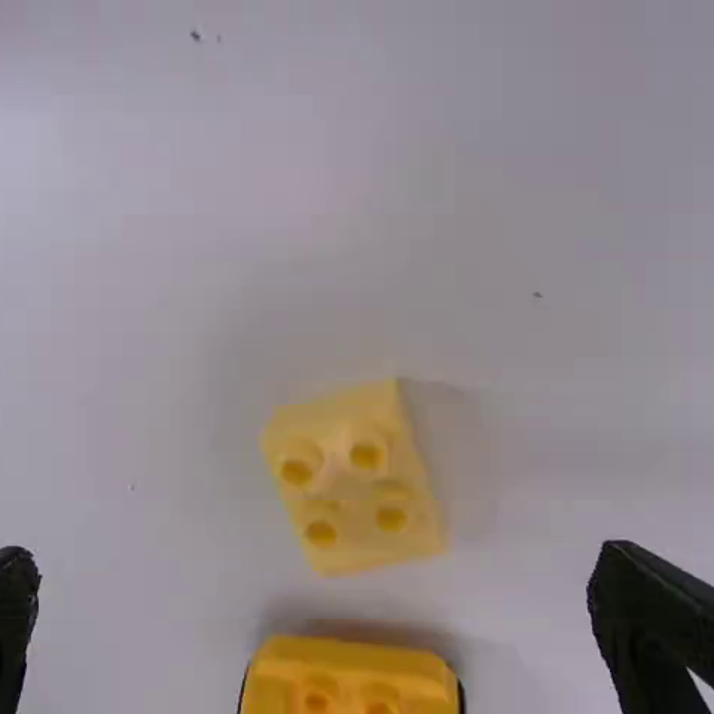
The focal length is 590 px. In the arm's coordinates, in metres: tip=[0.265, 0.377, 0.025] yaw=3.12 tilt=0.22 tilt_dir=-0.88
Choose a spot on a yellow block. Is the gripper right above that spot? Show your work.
Yellow block: pixel (339, 452)
Where the gripper would land: (342, 473)
Error right in the image ≈ -0.001 m
Error up in the image ≈ 0.005 m
Image right, in the arm's axes = (cos(yaw), sin(yaw)) = (cos(3.12), sin(3.12)) = (-1.000, 0.022)
Image up, in the arm's axes = (-sin(yaw), cos(yaw)) = (-0.022, -1.000)
Move = error right × image right + error up × image up = -0.001 × (-1.000, 0.022) + 0.005 × (-0.022, -1.000) = (0.001, -0.005) m
New position = tip + move = (0.265, 0.377) + (0.001, -0.005) = (0.266, 0.372) m
Length of the move = √(0.001² + (-0.005)²) = 0.005 m
Lined up (within 0.02 m)? 0.005 < 0.02, so yes
